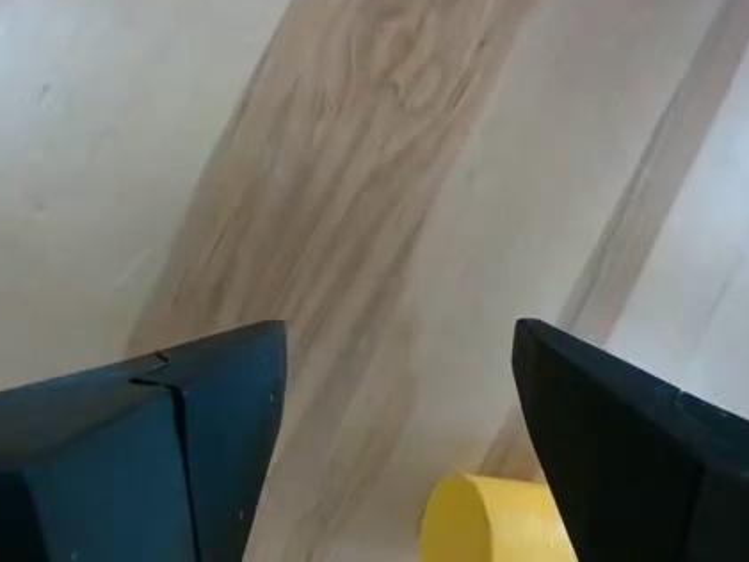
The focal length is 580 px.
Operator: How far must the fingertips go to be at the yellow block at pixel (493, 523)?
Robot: That's about 42 millimeters.
